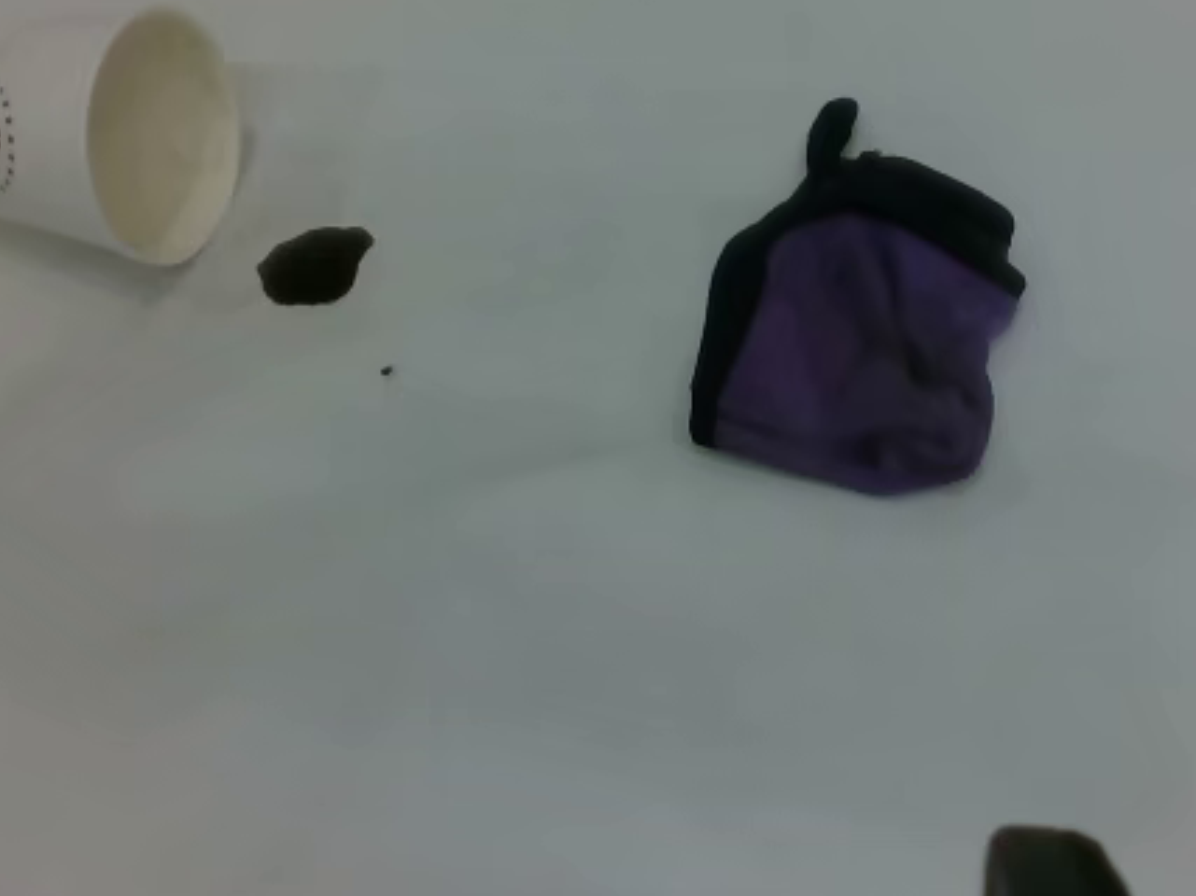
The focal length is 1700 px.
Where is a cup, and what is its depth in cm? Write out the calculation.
Pixel: (91, 130)
Endpoints: (32, 27), (57, 230)
Apparent size = √((57 - 32)² + (230 - 27)²) = 205 px
Physical size ≈ 6.7 cm
Distance from the camera = focal length × physical size / apparent size = 1700 × 6.7 / 205 = 55.6 cm
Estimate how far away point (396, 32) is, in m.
0.679
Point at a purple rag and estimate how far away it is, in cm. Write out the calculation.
Pixel: (861, 309)
Endpoints: (721, 260), (999, 335)
Apparent size = √((999 - 721)² + (335 - 260)²) = 288 px
Physical size ≈ 9.9 cm
Distance from the camera = focal length × physical size / apparent size = 1700 × 9.9 / 288 = 58.4 cm
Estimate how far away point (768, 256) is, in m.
0.591
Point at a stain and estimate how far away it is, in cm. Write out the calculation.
Pixel: (309, 270)
Endpoints: (259, 266), (359, 266)
Apparent size = 359 - 259 = 100 px
Physical size ≈ 3.7 cm
Distance from the camera = focal length × physical size / apparent size = 1700 × 3.7 / 100 = 62.9 cm
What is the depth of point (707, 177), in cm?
62.8
